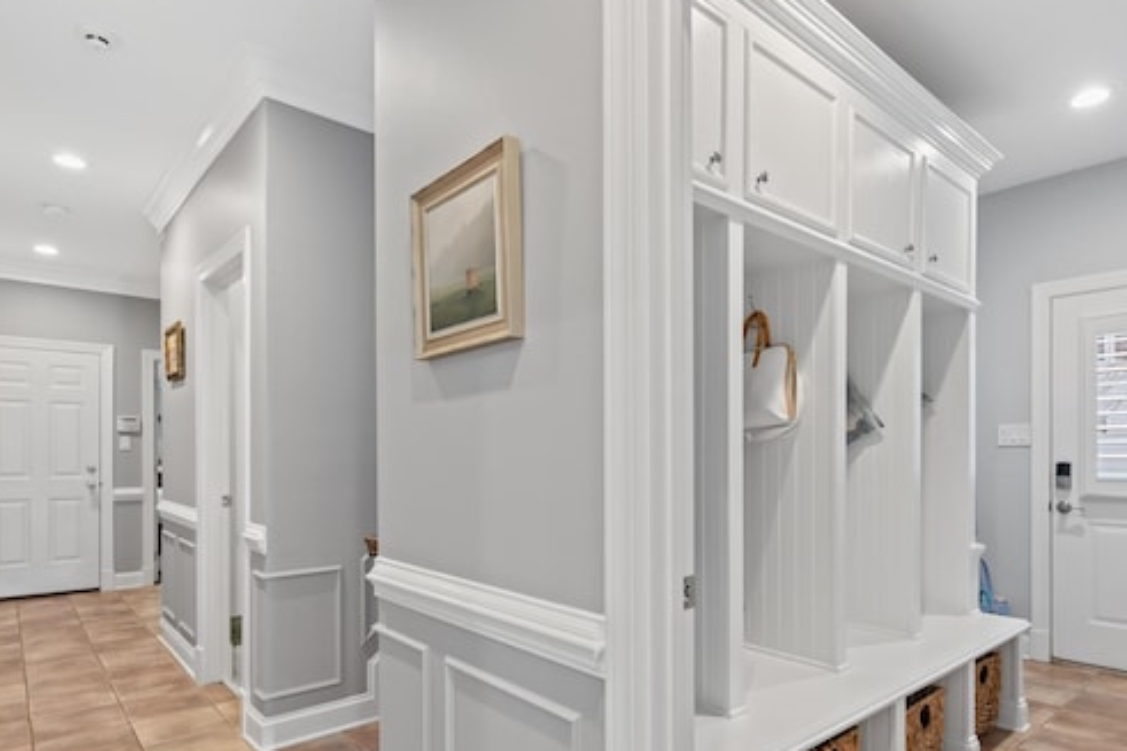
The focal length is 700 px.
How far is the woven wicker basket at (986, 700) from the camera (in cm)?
282.1
